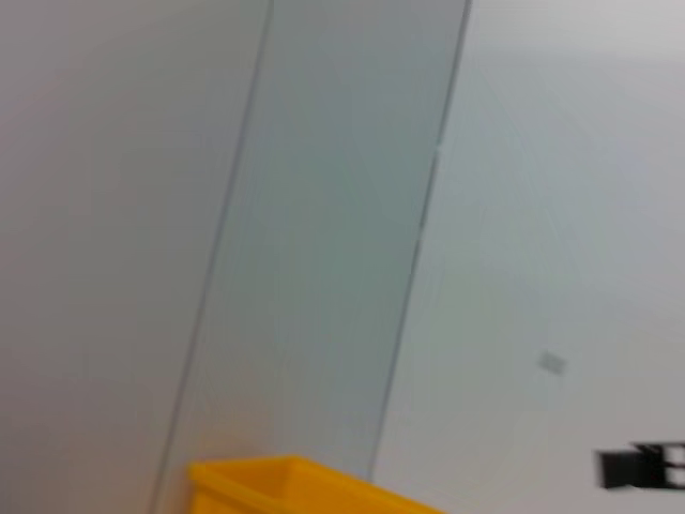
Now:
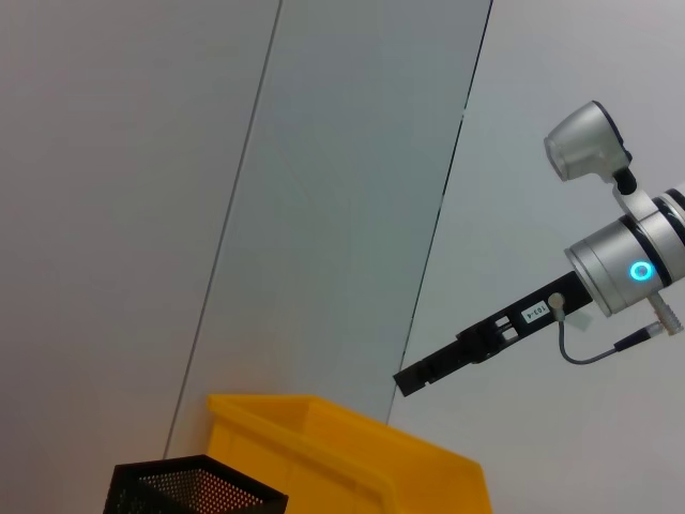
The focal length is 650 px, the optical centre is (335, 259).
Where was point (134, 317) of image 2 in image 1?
[112, 391]
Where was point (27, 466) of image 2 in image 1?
out of view
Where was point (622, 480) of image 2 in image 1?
out of view
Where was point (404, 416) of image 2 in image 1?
[387, 466]
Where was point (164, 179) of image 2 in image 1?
[140, 254]
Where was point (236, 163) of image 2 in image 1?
[211, 232]
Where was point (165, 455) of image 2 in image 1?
out of view
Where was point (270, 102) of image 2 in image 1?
[243, 171]
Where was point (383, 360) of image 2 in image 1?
[364, 411]
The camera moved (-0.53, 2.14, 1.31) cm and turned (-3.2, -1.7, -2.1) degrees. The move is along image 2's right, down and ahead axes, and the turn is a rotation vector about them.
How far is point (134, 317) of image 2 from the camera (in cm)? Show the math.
In image 1: (112, 391)
Lens distortion: small
With the camera's turn undone = (112, 391) rotated by (3.2, 1.7, 2.1) degrees = (131, 345)
Disparity in y = 345 - 317 = 28 px
Pixels from centre = 345 - 259 = 86 px
Depth = (focal length × move down - pixels from centre × move ahead) / disparity = (650 × 2.14 - 86 × 1.31) / 28 = (1391 - 112.66) / 28 = 1278.34 / 28 = 45.7 cm
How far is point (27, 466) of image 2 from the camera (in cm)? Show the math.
In image 1: out of view, so can't triangulate
Depth ≈ 40.8 cm
